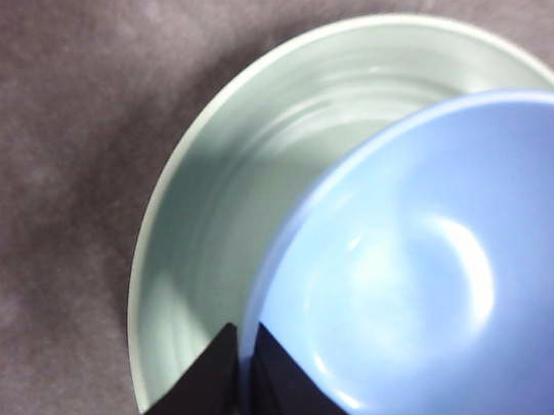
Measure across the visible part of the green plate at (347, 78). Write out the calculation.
Physical size ≈ 14.9 cm
Edge pixels: (130, 289), (473, 27)
Size in the image = √((473 − 130)² + (289 − 27)²) = 432 px
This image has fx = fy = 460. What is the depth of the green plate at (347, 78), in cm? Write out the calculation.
Distance = focal length × physical size ÷ size in the image = 460 × 14.9 ÷ 432 = 15.9 cm
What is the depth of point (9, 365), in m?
0.150
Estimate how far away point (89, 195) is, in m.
0.158
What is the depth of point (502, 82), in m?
0.177
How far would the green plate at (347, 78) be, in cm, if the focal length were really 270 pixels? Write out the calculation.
Distance = focal length × physical size ÷ size in the image = 270 × 14.9 ÷ 432 = 9.3 cm
